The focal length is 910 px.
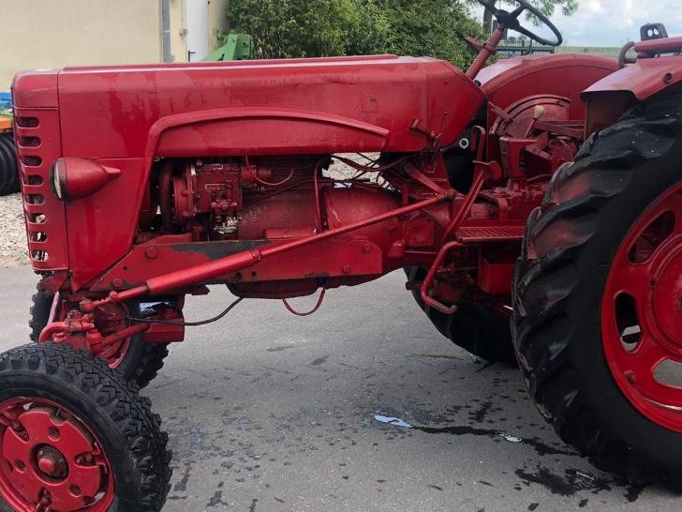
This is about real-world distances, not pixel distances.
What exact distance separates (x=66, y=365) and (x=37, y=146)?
849 mm

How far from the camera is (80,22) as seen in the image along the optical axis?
16.0 meters

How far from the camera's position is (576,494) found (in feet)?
10.6

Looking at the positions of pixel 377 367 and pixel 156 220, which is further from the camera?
pixel 377 367

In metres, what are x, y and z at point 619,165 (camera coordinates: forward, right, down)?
(2.97, 0.92, -0.30)

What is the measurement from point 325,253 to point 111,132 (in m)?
0.88

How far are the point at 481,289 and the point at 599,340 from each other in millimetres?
835

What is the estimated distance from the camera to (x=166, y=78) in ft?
10.9

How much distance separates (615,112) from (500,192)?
1.97 ft

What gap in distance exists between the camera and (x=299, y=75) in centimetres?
336

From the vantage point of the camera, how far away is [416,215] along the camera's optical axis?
11.9ft

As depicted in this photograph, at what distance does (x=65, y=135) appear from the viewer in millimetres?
3297

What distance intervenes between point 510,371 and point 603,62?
1.59m

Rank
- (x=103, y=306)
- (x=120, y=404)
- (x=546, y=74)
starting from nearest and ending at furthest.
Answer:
(x=120, y=404), (x=103, y=306), (x=546, y=74)

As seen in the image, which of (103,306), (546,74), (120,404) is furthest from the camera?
(546,74)

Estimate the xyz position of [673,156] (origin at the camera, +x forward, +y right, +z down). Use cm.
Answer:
(299, 111, -34)

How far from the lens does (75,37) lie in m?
16.1

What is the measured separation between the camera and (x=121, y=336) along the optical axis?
11.3 ft

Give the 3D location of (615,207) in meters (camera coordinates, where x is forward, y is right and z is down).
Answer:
(2.95, 0.91, -0.16)

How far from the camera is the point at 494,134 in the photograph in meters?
3.99

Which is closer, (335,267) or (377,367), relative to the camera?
(335,267)

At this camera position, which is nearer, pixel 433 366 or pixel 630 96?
pixel 630 96

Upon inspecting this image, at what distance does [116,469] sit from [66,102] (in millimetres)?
1286
